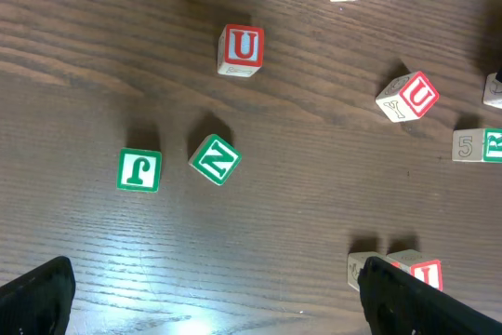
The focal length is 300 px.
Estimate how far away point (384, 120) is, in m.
0.284
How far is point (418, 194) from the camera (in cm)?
29.4
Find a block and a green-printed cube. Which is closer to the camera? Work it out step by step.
Block: pixel (409, 96), depth ≈ 25.4 cm
Green-printed cube: pixel (215, 159), depth ≈ 22.9 cm
Comparison: 22.9 < 25.4
Closer: green-printed cube
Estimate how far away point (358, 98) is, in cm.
27.9
